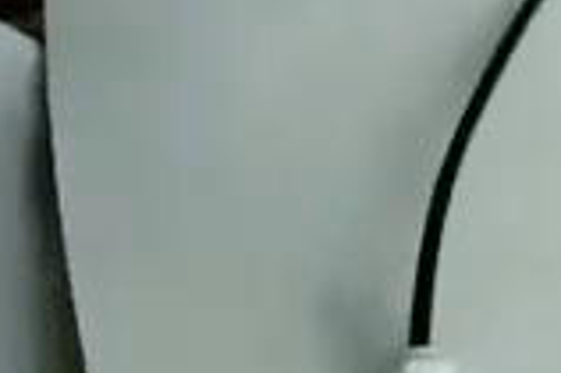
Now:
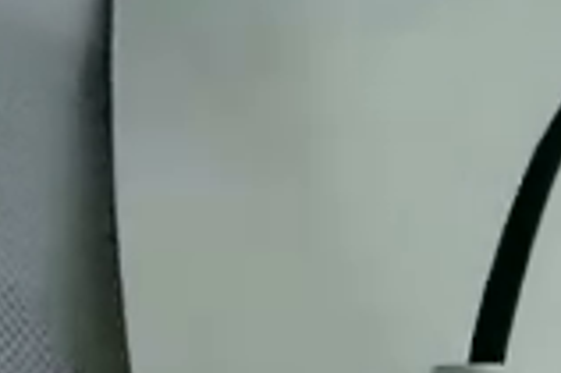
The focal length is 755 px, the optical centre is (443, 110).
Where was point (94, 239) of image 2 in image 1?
[51, 295]
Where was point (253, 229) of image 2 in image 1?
[191, 253]
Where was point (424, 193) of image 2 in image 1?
[336, 197]
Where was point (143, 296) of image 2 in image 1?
[99, 328]
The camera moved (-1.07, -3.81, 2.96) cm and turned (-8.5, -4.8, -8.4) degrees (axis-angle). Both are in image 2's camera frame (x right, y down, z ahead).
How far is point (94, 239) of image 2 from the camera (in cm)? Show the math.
Same point in image 1: (51, 295)
Lens distortion: too large to triangulate
Estimated depth ≈ 26.3 cm
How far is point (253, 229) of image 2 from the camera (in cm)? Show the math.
Same point in image 1: (191, 253)
Lens distortion: too large to triangulate
Estimated depth ≈ 23.6 cm
